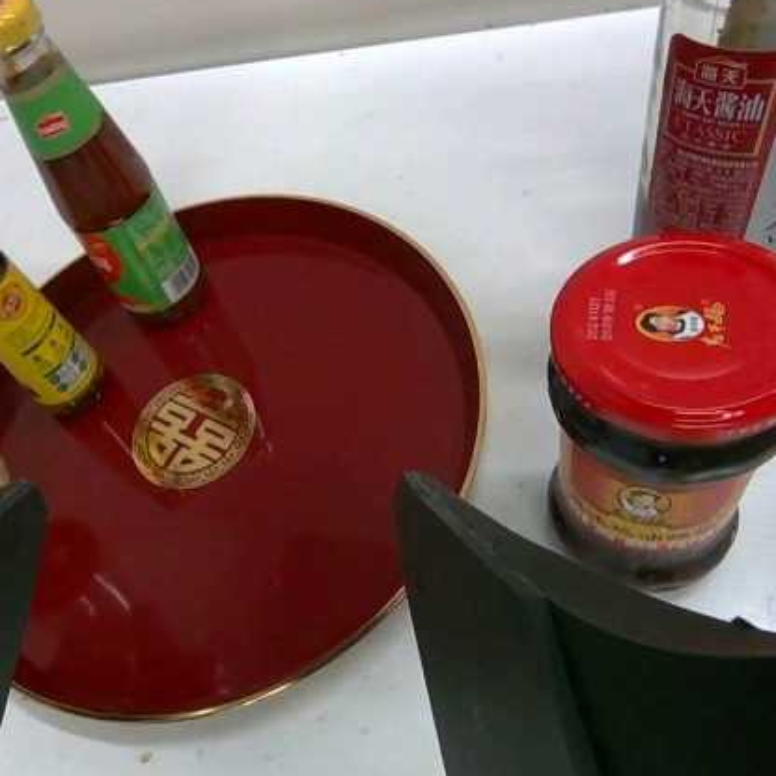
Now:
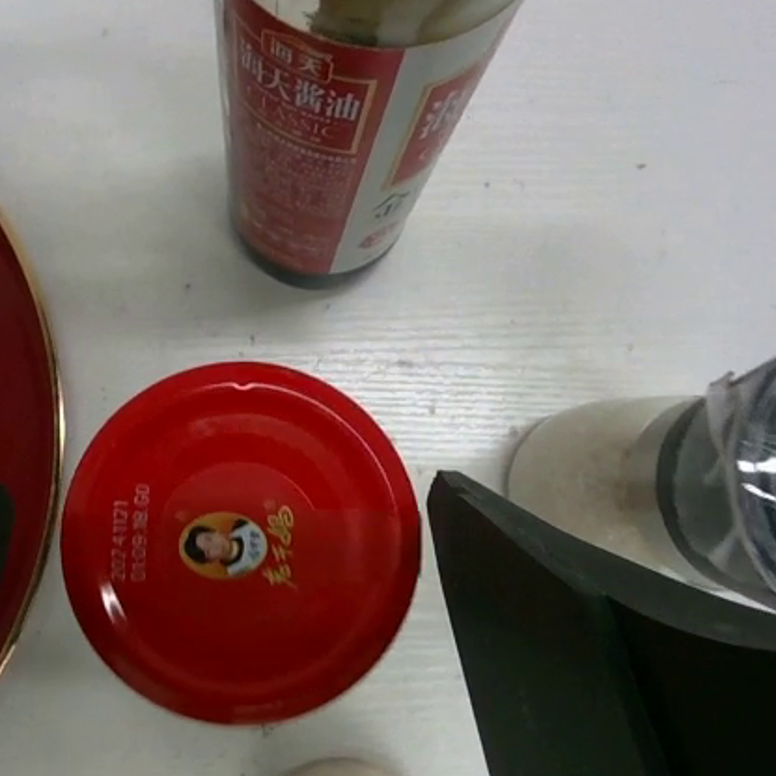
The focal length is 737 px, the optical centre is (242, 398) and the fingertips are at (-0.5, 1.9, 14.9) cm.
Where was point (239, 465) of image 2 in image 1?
[681, 281]
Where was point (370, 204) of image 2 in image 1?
[764, 220]
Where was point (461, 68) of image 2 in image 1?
out of view
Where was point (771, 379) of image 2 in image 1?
out of view
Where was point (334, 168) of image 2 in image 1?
[738, 175]
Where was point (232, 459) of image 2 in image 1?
[675, 278]
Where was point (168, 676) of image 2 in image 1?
[628, 393]
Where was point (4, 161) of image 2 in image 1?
[453, 266]
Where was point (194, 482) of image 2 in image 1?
[648, 289]
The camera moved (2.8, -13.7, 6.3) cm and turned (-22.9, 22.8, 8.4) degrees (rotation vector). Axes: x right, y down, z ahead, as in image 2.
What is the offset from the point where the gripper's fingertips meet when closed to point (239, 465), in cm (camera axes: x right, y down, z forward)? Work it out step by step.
Same point in image 1: (681, 281)
Lens distortion: small
With the camera's turn undone = (681, 281) rotated by (22.9, -22.8, -8.4) degrees = (339, -66)
Parallax in y = -66 - 465 = -531 px
Pixels from centre = -66 - 398 = -464 px
Depth = (focal length * move down - pixels from centre * move ahead) / parallax = (737 * (-13.7) - (-464) * 6.3) / (-531) = (-10096.9 - (-2923.2)) / (-531) = -7173.7 / (-531) = 13.5 cm
Right of the camera = (x - centre x) * depth / focal length = (239 - 242) * 13.5 / 737 = -0.1 cm
Down from the camera = (y - centre y) * depth / focal length = (465 - 398) * 13.5 / 737 = 1.2 cm
Offset = (right, down, depth) - fingertips = (-0.1, 1.2, 13.5) - (-0.5, 1.9, 14.9) = (0.4, -0.7, -1.4) cm
Between the fingers? maybe
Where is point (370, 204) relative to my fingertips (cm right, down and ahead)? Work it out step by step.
Same point in image 1: (764, 220)
Lens distortion: small
With the camera's turn undone = (764, 220) rotated by (22.9, -22.8, -8.4) degrees = (411, -138)
Parallax in y = -138 - 204 = -342 px
Pixels from centre = -138 - 398 = -536 px
Depth = (focal length * move down - pixels from centre * move ahead) / parallax = (737 * (-13.7) - (-536) * 6.3) / (-342) = (-10096.9 - (-3376.8)) / (-342) = -6720.1 / (-342) = 19.6 cm
Right of the camera = (x - centre x) * depth / focal length = (370 - 242) * 19.6 / 737 = 3.4 cm
Down from the camera = (y - centre y) * depth / focal length = (204 - 398) * 19.6 / 737 = -5.2 cm
Offset = (right, down, depth) - fingertips = (3.4, -5.2, 19.6) - (-0.5, 1.9, 14.9) = (3.9, -7.1, 4.7) cm
Between the fingers? no
